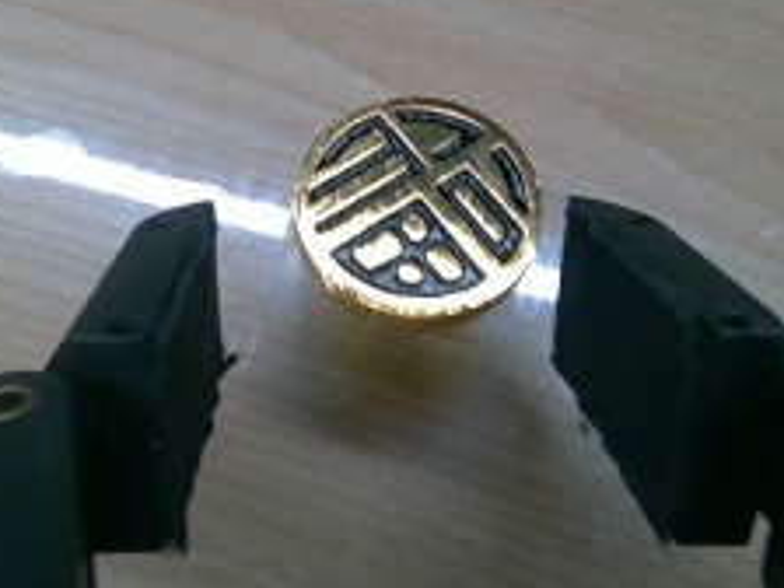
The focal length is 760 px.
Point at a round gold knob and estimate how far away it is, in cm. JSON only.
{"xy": [418, 204], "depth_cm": 10.1}
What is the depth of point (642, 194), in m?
0.133
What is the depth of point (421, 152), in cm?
10.4
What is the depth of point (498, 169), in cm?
10.3
